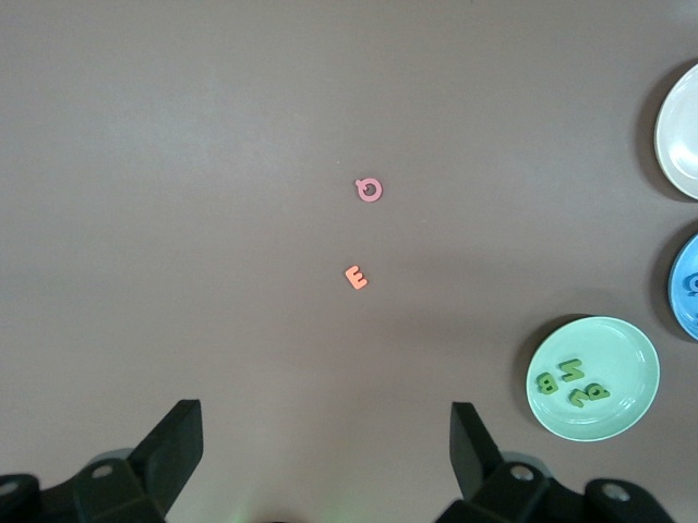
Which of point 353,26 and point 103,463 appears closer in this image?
point 103,463

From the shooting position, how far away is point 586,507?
96 millimetres

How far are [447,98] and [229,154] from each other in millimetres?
313

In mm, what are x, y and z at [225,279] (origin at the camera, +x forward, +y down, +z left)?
(622, 19, 187)

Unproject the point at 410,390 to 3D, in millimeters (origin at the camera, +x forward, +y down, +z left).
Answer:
(652, 192, -90)

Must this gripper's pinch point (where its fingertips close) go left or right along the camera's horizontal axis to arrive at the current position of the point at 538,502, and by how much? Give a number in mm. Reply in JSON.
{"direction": "right", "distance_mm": 52}

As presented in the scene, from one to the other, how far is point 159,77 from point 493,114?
0.462 meters

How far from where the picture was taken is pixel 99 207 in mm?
602

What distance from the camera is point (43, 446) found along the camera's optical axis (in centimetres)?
66.4

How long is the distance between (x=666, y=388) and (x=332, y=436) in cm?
52.9

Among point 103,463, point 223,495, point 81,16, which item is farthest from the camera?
point 223,495

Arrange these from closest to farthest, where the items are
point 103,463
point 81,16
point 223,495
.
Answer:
1. point 103,463
2. point 81,16
3. point 223,495

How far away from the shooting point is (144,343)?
2.090ft

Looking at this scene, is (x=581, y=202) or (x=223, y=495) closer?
(x=581, y=202)

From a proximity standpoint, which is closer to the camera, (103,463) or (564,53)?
(103,463)

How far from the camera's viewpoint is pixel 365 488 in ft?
2.231

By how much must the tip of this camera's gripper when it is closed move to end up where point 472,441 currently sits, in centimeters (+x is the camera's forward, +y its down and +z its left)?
(-4.3, -1.2, -4.5)

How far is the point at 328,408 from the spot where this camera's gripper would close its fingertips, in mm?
518

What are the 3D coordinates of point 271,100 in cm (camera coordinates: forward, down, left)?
(58.0, -22.8, 11.2)

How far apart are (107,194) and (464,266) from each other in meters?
0.524

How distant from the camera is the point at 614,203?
1.987 feet

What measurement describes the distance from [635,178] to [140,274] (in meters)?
0.731

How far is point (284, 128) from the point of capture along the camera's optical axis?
0.586 m

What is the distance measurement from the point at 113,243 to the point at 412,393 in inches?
19.64

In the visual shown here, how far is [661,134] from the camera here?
57.2cm

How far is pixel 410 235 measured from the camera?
612 mm

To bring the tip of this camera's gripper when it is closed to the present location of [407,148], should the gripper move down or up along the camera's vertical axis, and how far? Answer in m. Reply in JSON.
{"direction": "up", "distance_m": 0.227}
